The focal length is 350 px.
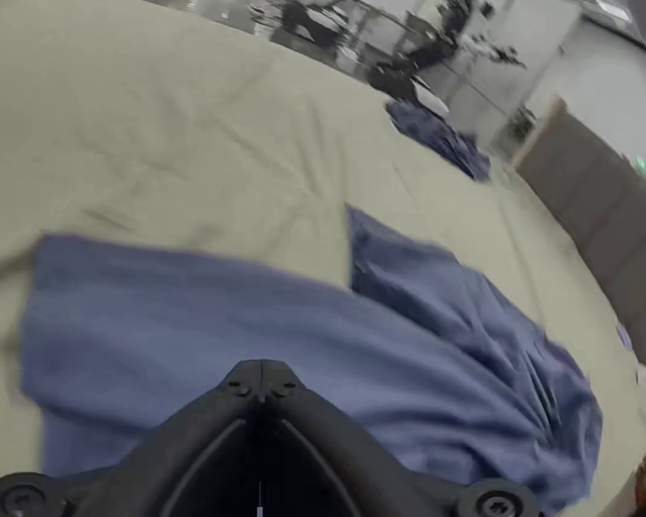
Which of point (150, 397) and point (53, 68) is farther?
point (53, 68)

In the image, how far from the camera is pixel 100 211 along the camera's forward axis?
0.207m

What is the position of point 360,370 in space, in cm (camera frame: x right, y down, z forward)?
(2.6, 7.5, 22.5)

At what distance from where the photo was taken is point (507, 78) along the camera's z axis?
8.587 feet

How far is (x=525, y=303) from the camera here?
498 millimetres

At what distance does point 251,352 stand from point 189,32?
26.64 inches

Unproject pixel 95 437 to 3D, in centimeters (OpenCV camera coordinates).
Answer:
(-10.4, 9.1, 12.9)

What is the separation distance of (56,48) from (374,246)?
18.96 inches

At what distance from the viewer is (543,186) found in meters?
1.180

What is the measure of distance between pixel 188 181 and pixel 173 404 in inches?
7.47

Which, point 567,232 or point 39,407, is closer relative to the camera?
point 39,407

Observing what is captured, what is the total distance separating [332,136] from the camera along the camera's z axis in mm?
513

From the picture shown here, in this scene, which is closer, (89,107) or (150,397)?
(150,397)

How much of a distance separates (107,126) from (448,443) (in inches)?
15.74

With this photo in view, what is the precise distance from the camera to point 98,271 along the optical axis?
17.8cm

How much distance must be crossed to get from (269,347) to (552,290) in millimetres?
660

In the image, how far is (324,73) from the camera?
2.633ft

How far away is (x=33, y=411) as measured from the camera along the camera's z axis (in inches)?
4.55

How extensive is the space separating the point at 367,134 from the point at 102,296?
54.8cm

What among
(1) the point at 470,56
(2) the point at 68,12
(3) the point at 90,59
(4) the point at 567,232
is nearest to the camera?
(3) the point at 90,59

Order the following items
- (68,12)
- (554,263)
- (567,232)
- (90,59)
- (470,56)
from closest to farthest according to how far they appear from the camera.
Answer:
(90,59) < (68,12) < (554,263) < (567,232) < (470,56)

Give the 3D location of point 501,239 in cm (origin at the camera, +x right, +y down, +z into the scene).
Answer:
(35.4, -2.9, 63.1)

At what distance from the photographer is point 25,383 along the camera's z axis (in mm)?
120
